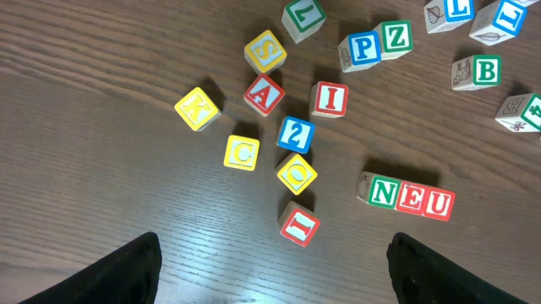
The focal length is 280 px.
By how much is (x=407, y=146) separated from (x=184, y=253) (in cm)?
26.8

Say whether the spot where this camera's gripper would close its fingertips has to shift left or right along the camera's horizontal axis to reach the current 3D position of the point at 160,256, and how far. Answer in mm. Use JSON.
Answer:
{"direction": "left", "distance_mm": 40}

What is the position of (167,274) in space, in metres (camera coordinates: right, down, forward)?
(-0.111, 0.131, 0.290)

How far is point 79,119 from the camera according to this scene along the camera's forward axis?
273 millimetres

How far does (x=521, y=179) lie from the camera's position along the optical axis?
12.41 inches

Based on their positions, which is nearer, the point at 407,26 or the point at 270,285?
the point at 407,26

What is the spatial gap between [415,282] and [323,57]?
25.5 centimetres

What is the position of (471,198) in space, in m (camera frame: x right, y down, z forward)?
(0.228, 0.053, 0.312)

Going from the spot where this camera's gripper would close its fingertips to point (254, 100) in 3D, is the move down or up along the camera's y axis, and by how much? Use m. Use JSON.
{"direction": "up", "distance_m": 0.081}

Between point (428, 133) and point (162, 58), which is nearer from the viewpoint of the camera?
point (162, 58)

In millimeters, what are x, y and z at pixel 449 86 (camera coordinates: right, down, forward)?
(196, -73, 302)

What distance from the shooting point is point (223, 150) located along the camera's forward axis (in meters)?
0.287

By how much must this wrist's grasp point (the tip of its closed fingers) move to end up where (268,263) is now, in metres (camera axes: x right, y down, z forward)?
(-0.003, 0.087, 0.203)

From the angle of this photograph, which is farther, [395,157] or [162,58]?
[395,157]

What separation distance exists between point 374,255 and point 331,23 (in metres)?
0.258

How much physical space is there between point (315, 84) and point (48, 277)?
0.343 m

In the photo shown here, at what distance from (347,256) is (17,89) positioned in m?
0.381

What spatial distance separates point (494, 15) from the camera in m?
0.271

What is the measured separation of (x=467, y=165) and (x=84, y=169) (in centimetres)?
41.3

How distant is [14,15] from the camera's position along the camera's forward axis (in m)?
0.263

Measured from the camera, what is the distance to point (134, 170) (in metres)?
0.281

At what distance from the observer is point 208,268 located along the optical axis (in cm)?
29.3

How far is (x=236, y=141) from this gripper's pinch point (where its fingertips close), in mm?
171

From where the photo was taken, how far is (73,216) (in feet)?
0.915

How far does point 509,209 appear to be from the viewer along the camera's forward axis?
0.316 metres
